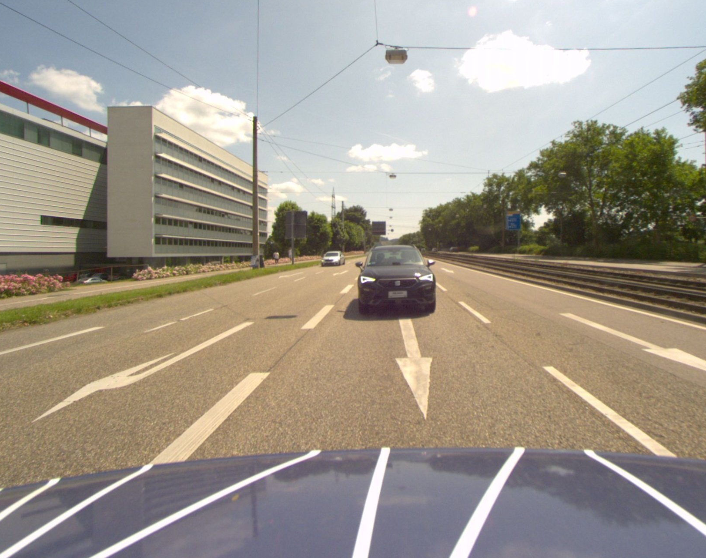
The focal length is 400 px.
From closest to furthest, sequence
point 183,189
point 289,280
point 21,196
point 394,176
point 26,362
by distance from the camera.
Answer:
point 26,362 → point 289,280 → point 394,176 → point 21,196 → point 183,189

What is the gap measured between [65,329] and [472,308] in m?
9.86

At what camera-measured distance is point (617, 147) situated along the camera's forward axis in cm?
3671

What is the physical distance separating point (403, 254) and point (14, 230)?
240 feet

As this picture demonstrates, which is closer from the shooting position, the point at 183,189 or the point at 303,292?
the point at 303,292

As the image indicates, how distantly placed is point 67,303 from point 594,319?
14863 millimetres

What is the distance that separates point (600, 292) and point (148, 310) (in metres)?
14.5

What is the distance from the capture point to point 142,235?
67.6 m

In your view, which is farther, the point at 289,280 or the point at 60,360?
the point at 289,280

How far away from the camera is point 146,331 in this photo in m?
9.40

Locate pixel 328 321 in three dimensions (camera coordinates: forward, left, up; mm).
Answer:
(9443, 505, -949)

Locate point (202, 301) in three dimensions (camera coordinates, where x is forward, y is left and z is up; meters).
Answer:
(14.45, 5.15, -0.73)

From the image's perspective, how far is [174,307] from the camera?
1322cm

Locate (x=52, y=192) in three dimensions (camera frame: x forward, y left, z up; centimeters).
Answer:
(6885, 4885, 1442)

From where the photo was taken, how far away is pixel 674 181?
35252mm

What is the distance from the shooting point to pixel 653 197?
35.6m

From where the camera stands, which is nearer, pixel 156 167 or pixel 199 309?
pixel 199 309

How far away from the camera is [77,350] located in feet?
25.8

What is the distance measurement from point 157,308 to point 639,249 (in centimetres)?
4176

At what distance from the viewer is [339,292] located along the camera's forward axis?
1519 centimetres

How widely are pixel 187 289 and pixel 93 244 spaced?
73664 millimetres

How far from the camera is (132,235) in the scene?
67.9 m

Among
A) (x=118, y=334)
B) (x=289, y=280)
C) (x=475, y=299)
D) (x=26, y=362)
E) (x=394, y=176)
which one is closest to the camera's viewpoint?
(x=26, y=362)
